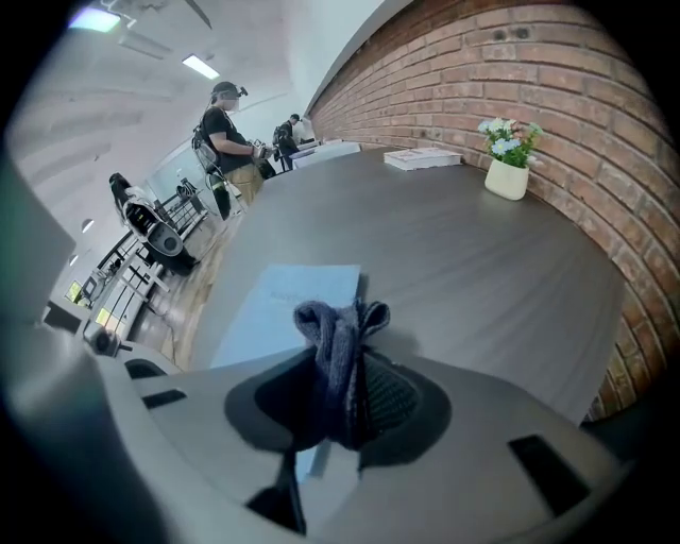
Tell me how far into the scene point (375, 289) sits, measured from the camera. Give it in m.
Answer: 0.182
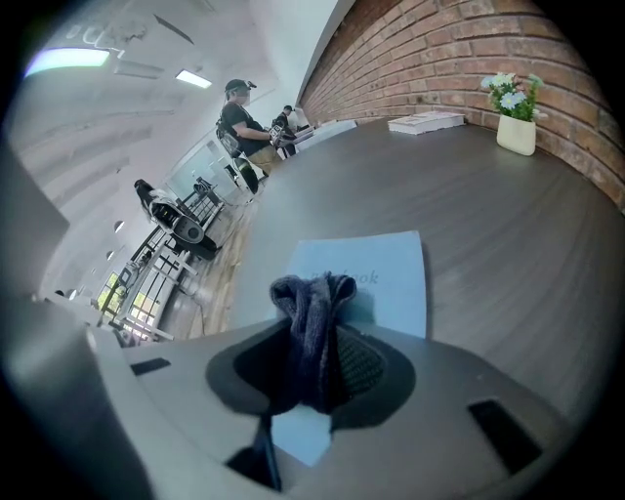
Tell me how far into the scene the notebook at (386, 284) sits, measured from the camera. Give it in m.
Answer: 0.118
